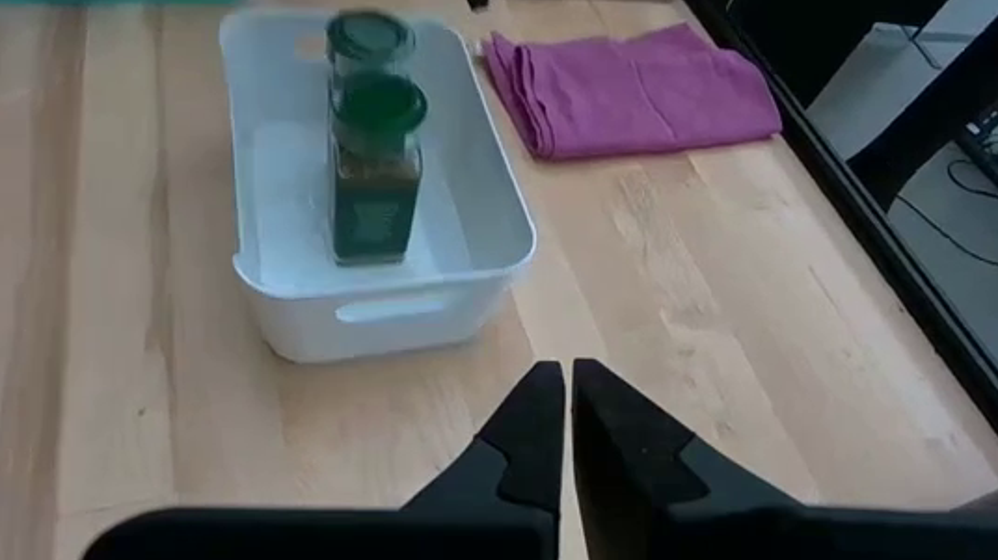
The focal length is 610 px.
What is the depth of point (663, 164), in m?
0.476
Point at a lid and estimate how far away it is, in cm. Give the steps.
Position in the image: (367, 34)
Edge pixels: (328, 36), (412, 36)
Size in the image = 412 - 328 = 84 px
Physical size ~ 4.0 cm
Distance = focal length * physical size / size in the image = 610 * 4.0 / 84 = 29.0 cm
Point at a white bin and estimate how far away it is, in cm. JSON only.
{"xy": [339, 313], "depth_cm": 28.6}
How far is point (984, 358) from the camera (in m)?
0.416
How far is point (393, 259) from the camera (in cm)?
36.0
